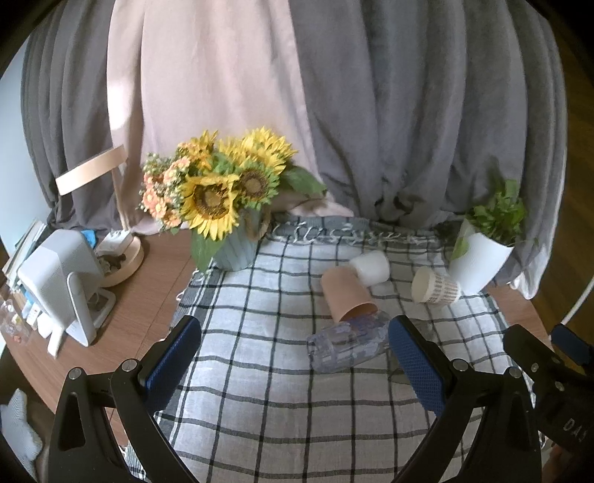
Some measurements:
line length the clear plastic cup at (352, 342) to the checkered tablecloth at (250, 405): 17 cm
